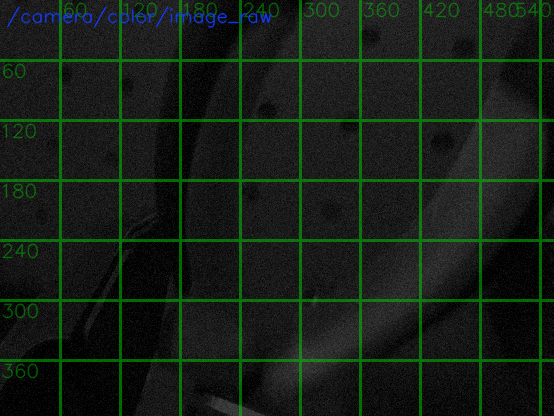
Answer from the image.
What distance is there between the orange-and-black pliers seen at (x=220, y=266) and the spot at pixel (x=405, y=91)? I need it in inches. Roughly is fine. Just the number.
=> 3
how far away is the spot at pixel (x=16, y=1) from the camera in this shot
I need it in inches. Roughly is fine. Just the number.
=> 6
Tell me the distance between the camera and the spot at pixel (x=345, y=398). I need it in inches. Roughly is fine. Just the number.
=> 3
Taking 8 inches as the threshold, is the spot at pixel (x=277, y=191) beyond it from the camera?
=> no
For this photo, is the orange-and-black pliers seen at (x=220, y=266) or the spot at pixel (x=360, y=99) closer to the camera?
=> orange-and-black pliers seen at (x=220, y=266)
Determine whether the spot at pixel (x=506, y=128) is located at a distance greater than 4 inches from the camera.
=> no
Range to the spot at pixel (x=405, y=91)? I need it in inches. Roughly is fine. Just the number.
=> 4
